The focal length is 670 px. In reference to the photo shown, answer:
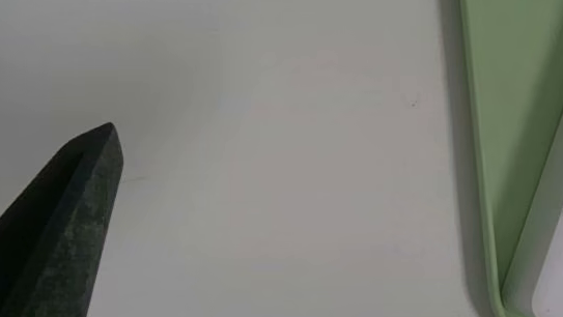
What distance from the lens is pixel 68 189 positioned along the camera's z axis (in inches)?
4.00

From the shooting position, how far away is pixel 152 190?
0.937 feet

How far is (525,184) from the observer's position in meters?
0.292

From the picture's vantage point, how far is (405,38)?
0.972 feet

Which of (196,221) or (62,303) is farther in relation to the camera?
(196,221)

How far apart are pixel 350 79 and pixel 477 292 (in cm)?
10.9

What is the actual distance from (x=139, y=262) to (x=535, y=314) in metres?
0.163

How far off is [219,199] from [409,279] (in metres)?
0.089

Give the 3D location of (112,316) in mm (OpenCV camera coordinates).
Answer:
(-70, 66, 281)

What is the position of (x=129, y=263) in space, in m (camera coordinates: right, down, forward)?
(-0.063, 0.044, 0.283)

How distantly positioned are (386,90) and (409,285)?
3.38 inches

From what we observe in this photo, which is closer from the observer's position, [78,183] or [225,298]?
[78,183]

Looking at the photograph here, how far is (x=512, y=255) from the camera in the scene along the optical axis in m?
0.284

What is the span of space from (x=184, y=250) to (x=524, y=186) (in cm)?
15.1

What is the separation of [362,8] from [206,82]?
76 millimetres

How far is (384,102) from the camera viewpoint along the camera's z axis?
0.294 metres

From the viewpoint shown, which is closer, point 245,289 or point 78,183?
point 78,183

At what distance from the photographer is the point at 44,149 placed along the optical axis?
11.20 inches

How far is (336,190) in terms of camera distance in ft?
0.950

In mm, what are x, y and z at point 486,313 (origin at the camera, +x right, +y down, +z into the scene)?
(91, 68, 289)

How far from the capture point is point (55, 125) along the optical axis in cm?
28.5
